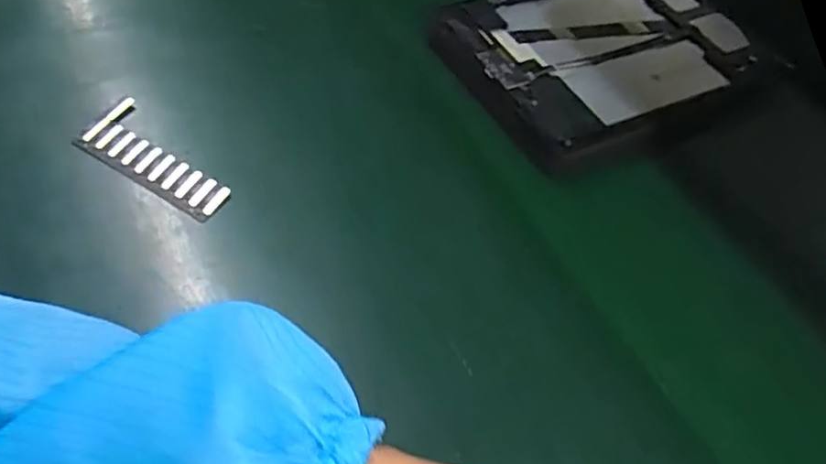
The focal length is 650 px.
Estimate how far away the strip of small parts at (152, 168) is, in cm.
37.3
